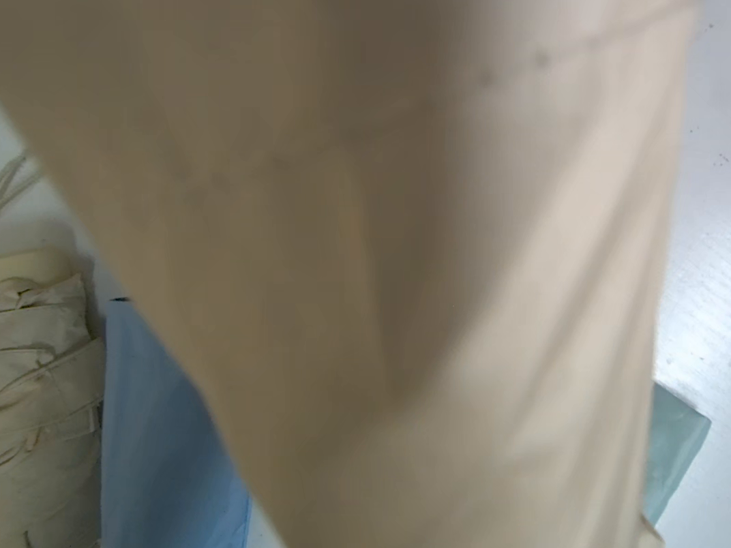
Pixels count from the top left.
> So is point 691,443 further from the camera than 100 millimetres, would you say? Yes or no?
yes
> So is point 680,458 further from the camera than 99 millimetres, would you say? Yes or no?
yes
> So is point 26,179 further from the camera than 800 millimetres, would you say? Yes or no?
no
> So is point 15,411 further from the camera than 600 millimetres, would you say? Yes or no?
no
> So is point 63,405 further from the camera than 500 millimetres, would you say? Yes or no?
no
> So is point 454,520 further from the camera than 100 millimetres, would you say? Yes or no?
no
